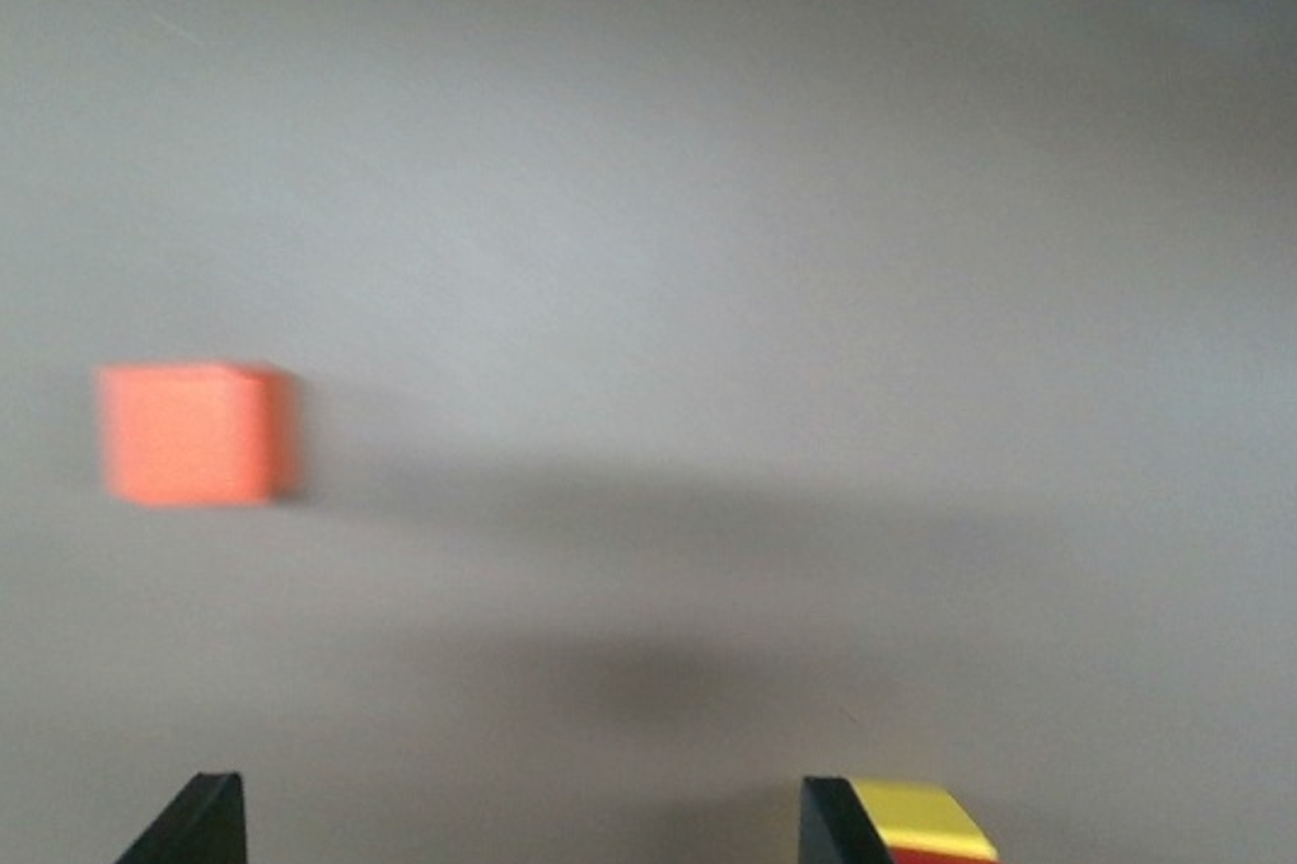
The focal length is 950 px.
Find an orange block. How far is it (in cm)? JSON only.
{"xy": [195, 432], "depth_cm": 35.1}
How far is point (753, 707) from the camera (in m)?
0.412
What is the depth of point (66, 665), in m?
0.406
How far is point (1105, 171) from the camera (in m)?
0.388
